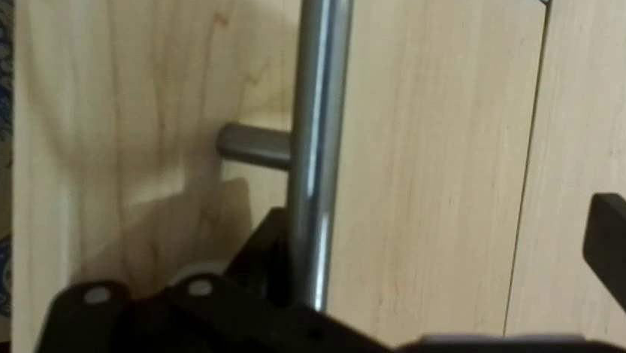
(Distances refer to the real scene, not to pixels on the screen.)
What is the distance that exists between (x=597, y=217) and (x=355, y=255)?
188mm

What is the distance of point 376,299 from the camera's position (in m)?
0.345

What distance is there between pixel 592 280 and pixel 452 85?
0.267 metres

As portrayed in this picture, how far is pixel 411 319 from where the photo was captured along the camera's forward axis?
0.371 meters

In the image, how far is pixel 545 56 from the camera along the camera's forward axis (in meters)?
0.393

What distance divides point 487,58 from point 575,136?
0.129 m

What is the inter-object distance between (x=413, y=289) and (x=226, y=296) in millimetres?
274

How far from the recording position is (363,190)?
1.058 feet

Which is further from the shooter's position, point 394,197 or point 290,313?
point 394,197

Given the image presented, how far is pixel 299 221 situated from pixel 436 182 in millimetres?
244

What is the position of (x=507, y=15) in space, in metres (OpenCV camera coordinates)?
(0.132, -0.109, 0.365)

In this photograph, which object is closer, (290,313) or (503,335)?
(290,313)

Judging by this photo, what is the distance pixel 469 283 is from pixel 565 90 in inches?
6.54

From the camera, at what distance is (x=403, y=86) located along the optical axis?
325 millimetres

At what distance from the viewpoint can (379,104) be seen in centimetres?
31.7

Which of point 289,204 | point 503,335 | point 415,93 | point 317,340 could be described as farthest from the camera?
point 503,335

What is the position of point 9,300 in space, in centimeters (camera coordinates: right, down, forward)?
(-12.8, 5.2, 24.0)

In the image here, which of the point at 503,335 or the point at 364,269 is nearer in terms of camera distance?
the point at 364,269

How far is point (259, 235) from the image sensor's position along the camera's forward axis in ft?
0.436

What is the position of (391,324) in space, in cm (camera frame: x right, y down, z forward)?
(5.2, 9.6, 36.1)

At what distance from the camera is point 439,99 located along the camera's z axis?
0.345 metres

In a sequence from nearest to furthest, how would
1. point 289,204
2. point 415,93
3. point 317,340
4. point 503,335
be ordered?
point 317,340 < point 289,204 < point 415,93 < point 503,335

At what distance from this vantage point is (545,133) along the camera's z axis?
41.2 centimetres
